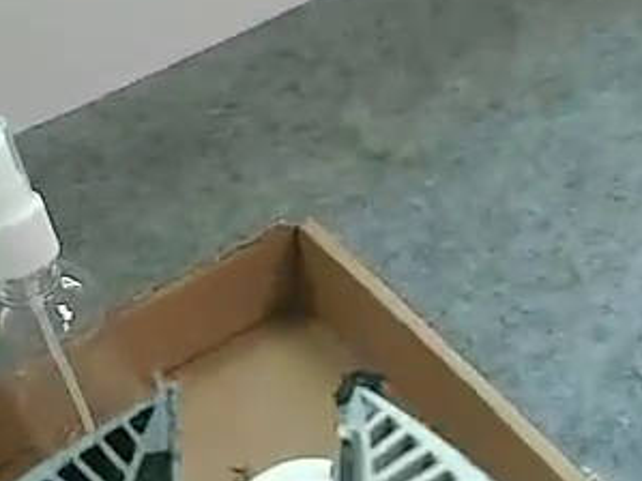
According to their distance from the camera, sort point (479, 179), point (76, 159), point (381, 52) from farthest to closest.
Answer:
point (381, 52)
point (76, 159)
point (479, 179)

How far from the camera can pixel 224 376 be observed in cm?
36.8

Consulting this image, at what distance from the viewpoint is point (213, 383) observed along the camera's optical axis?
0.37 meters

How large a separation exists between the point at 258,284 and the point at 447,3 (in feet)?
0.79

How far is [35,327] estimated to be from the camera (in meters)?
0.28

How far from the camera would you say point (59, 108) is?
1.649 feet

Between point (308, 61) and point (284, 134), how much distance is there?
61 millimetres

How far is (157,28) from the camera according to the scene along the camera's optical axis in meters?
0.51

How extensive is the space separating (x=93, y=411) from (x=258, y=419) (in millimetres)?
73

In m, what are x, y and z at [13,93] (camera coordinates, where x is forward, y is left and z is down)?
(0.483, 0.156, -0.075)

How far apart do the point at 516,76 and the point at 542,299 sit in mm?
146

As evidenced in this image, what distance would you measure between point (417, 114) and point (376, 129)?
0.02 metres

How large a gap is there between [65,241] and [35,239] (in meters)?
0.18

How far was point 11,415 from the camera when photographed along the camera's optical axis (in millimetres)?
334

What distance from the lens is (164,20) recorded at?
20.11 inches

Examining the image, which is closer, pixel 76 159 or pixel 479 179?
pixel 479 179

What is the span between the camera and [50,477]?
11.0 cm

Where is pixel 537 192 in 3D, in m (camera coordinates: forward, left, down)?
(0.429, -0.091, -0.020)

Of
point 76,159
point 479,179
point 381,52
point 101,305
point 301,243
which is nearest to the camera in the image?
point 101,305

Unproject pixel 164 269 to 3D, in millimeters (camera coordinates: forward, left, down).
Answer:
(416, 68, 12)

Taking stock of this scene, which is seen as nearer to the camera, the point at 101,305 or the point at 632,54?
the point at 101,305

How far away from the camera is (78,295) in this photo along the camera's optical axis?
28.2cm

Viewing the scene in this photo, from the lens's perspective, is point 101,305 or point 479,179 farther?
point 479,179
